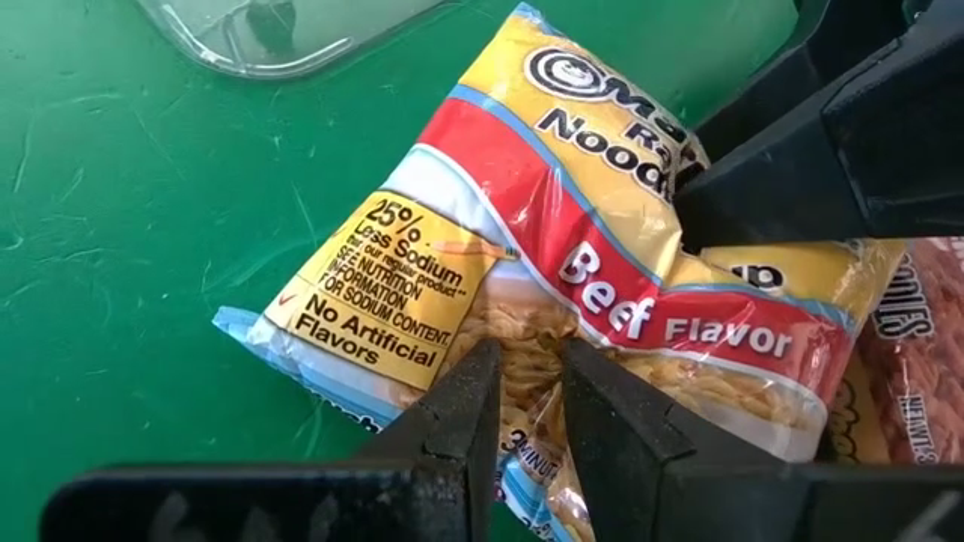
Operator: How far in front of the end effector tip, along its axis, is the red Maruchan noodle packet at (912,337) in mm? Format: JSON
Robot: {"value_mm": 19}
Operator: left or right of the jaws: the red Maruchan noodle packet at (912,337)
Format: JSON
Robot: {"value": "right"}
